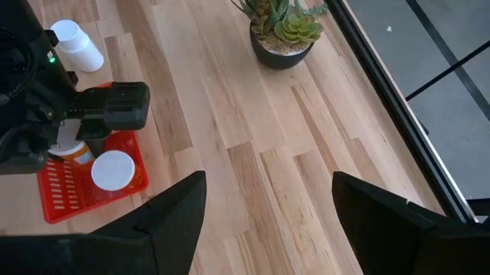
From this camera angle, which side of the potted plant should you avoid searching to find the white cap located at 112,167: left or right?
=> Right
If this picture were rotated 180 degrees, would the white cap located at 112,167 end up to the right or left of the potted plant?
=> Right
